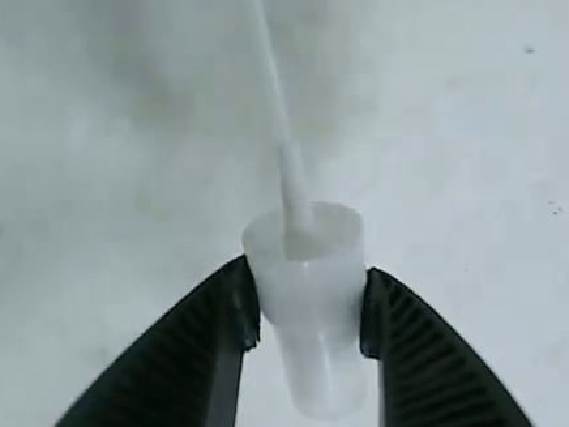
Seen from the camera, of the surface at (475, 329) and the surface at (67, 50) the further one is the surface at (475, 329).
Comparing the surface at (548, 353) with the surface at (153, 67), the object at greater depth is the surface at (548, 353).
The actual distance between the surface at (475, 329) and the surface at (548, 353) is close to 31 millimetres.
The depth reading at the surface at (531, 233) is 176 millimetres.
